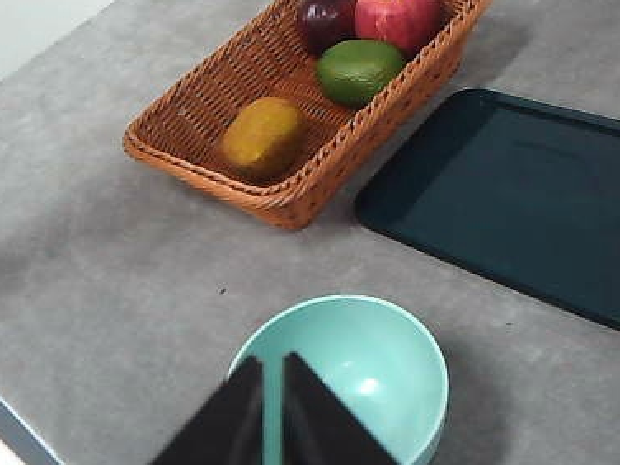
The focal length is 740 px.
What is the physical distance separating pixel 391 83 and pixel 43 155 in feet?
1.200

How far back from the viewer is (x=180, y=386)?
0.485 meters

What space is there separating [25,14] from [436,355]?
4.518 ft

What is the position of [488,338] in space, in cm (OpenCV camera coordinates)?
(10.6, 6.3, 45.4)

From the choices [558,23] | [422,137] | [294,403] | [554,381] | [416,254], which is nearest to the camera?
[294,403]

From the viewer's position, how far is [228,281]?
0.540m

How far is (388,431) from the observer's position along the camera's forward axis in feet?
1.365

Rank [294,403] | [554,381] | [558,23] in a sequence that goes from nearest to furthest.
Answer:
[294,403] → [554,381] → [558,23]

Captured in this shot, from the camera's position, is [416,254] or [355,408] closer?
[355,408]

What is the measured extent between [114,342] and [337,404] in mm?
449

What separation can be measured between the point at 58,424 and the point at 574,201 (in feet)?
1.217

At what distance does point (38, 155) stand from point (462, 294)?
0.450 meters

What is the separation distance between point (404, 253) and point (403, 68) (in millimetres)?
163

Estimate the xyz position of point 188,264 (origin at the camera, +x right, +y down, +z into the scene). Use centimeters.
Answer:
(-9.2, 2.4, 56.1)

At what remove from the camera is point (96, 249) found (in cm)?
59.9

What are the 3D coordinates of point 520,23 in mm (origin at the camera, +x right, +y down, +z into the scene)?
(186, -185, 665)

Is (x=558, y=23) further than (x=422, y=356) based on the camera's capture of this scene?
Yes

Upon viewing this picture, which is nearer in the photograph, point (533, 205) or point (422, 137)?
point (533, 205)

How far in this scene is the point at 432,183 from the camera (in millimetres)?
550

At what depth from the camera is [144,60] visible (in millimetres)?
798

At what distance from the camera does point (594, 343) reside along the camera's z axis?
0.434 m

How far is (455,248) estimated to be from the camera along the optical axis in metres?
0.502

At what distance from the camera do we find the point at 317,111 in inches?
25.01
